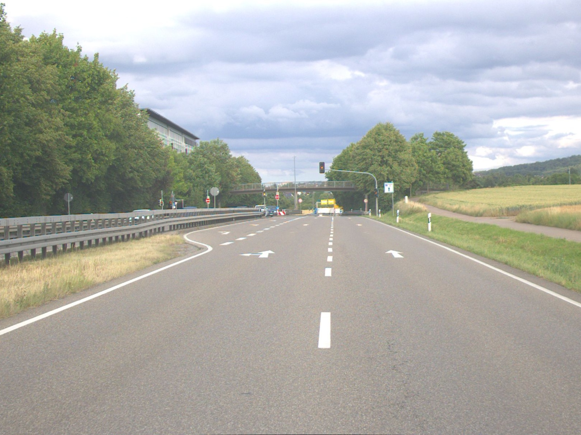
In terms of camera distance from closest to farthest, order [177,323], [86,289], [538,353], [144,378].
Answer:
1. [144,378]
2. [538,353]
3. [177,323]
4. [86,289]

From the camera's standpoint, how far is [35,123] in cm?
6667

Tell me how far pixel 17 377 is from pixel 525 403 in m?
4.24

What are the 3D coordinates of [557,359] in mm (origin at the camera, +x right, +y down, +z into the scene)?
(2544, 1342, 11859)

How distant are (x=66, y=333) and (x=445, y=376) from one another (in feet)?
16.6

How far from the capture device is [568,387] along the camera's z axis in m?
10.1

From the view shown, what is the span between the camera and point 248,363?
449 inches

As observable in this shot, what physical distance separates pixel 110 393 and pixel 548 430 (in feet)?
11.1

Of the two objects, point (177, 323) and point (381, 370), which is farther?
point (177, 323)

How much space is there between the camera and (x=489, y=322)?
15.3 metres

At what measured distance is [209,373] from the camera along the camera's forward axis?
1079cm

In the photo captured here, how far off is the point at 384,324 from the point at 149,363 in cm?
437

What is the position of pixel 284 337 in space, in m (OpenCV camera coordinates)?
(-0.06, 1.31, 13.64)

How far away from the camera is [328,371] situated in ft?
35.9

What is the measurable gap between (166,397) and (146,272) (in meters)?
15.7

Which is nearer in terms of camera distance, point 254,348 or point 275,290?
point 254,348

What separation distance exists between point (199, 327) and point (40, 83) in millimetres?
56490

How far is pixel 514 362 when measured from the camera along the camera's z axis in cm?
1155

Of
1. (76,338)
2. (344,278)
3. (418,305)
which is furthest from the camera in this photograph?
(344,278)

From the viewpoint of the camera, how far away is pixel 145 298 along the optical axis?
62.2ft

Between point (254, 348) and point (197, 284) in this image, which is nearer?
point (254, 348)

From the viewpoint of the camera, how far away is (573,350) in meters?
12.5

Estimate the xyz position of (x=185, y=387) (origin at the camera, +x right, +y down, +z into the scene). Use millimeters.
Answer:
(-845, 1358, 9996)
